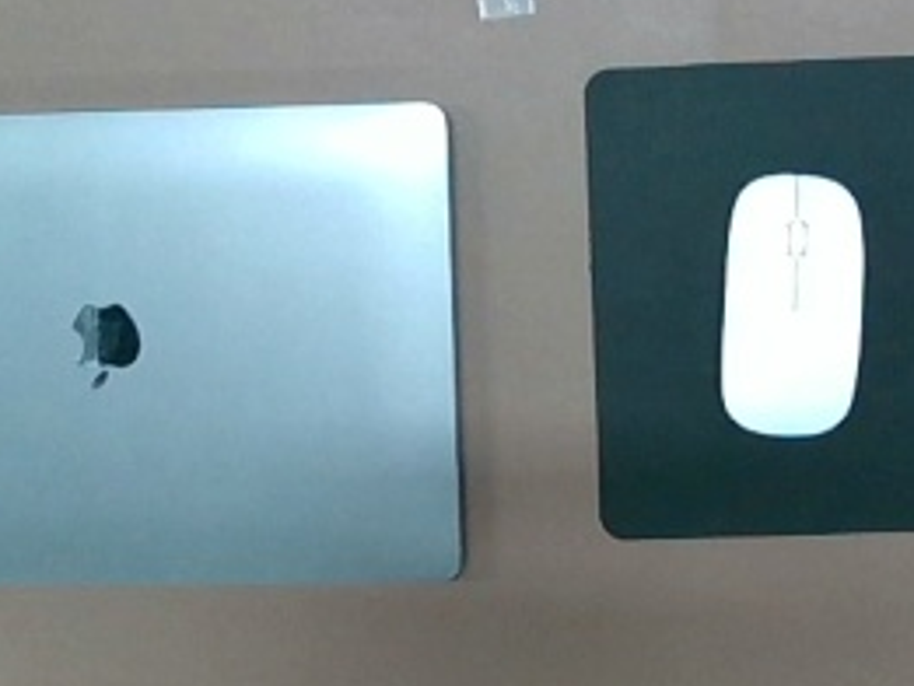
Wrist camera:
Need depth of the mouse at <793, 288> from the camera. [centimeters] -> 59.1 centimeters
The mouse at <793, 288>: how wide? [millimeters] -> 59 millimeters
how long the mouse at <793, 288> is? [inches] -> 4.5 inches
